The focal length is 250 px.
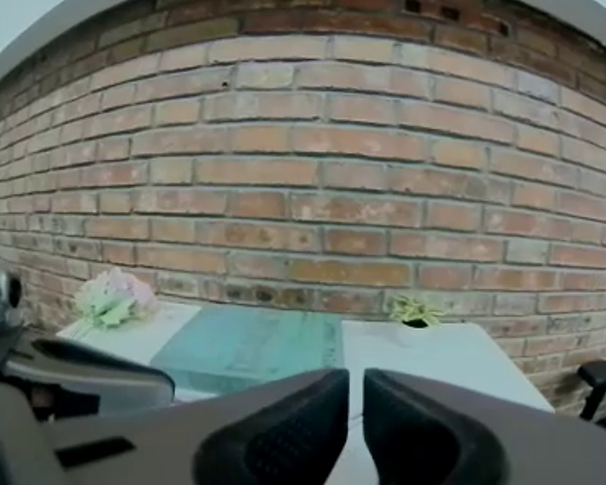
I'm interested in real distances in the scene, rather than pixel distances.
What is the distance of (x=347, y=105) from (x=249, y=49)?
0.221m

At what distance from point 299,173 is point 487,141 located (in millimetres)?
355

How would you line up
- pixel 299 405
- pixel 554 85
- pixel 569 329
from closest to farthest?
pixel 299 405 < pixel 554 85 < pixel 569 329

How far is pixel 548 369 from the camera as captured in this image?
40.1cm

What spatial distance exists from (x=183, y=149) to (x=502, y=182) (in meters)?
0.618

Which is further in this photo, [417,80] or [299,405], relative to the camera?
[417,80]

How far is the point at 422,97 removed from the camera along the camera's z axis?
1.202 feet

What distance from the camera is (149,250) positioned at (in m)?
0.520

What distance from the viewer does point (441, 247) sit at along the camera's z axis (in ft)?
1.336

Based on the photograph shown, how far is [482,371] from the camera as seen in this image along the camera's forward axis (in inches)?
10.87

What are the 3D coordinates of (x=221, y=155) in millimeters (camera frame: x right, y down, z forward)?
(-156, -160, 453)

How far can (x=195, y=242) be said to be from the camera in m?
0.494

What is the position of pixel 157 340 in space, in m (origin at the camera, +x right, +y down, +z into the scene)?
(-0.250, 0.161, 0.386)

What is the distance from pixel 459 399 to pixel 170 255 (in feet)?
1.834

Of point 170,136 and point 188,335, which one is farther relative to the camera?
point 170,136

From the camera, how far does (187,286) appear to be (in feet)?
1.698

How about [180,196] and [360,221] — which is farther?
[180,196]

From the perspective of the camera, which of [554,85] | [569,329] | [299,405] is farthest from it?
[569,329]

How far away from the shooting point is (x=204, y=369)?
28.0 cm

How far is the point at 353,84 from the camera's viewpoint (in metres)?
0.386

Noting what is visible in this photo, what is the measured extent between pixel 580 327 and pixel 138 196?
43.77 inches

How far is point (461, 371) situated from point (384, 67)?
0.522 meters

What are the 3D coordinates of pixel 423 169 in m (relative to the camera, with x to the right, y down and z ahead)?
(0.208, -0.132, 0.389)
